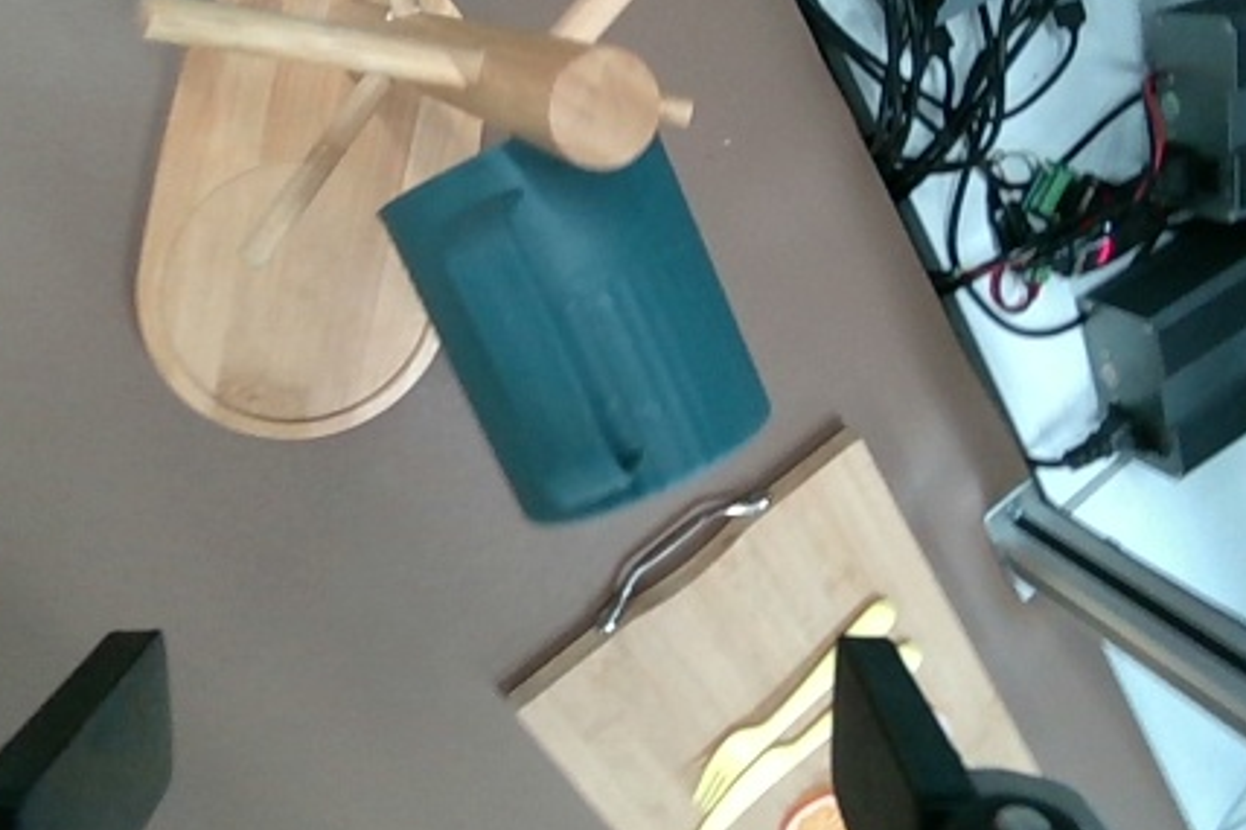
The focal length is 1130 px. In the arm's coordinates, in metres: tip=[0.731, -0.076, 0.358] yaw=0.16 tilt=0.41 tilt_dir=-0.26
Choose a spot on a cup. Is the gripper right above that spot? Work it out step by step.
Cup: at (577, 333)
Spot straight below the gripper: (239, 231)
Gap right in the picture ≈ 0.052 m
Gap up in the picture ≈ 0.021 m (measured parallel to the ground, though from here the point appears below the landing spot)
Picture right, in the arm's axes = (cos(yaw), sin(yaw)) = (cos(0.16), sin(0.16)) = (0.987, 0.159)
Picture up, in the arm's axes = (-sin(yaw), cos(yaw)) = (-0.159, 0.987)
Move = gap right × picture right + gap up × picture up = 0.052 × (0.987, 0.159) + 0.021 × (-0.159, 0.987) = (0.048, 0.029) m
Goal = tip + move = (0.731, -0.076) + (0.048, 0.029) = (0.779, -0.047) m
Length of the move = √(0.048² + 0.029²) = 0.056 m
Lined up (within 0.02 m)? 0.056 ≥ 0.02, so no
